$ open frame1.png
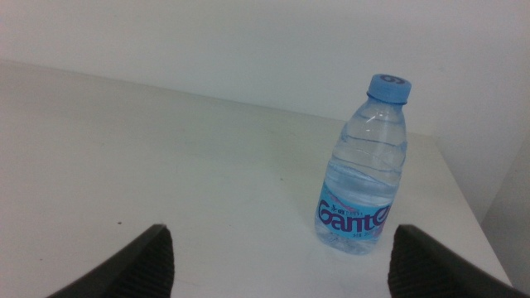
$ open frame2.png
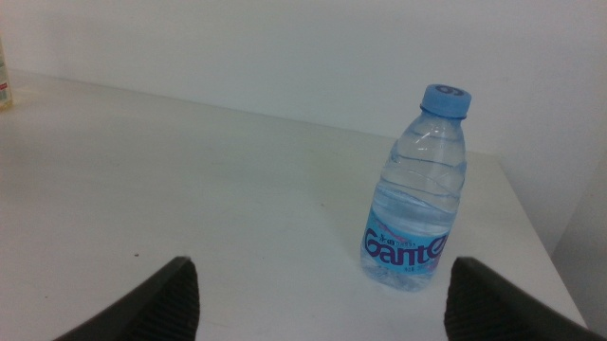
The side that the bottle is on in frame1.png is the right.
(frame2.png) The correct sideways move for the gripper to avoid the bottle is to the left.
